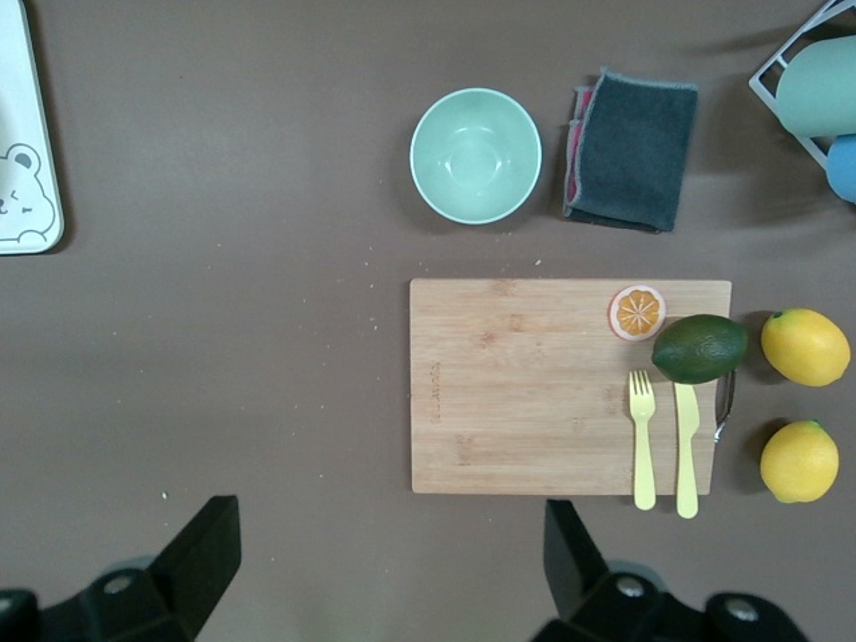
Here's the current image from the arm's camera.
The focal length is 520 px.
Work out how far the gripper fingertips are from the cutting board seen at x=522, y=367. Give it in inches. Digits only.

15.6

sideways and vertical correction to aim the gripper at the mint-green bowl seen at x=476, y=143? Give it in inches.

2.3 to the right, 7.6 up

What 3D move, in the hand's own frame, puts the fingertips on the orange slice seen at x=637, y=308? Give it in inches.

8.8 to the right, 1.3 up, 14.4 forward

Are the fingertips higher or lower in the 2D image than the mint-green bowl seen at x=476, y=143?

lower

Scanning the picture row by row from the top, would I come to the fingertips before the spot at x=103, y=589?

yes

